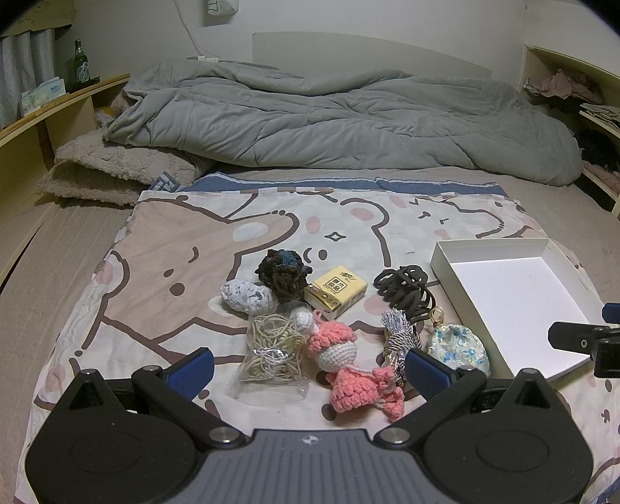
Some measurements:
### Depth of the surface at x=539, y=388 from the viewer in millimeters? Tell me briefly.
Estimated at 67 millimeters.

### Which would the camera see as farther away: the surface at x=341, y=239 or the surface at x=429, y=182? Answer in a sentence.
I think the surface at x=429, y=182.

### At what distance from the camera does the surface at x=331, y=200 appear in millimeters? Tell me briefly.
Depth: 573 millimeters.

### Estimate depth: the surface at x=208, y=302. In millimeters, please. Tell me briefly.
395 millimeters or so.

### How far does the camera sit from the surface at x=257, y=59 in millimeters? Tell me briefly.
Approximately 916 millimeters.

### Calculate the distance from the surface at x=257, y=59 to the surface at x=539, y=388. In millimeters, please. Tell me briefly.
Roughly 1307 millimeters.

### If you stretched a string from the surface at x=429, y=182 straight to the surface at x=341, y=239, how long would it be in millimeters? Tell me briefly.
Roughly 382 millimeters in a straight line.

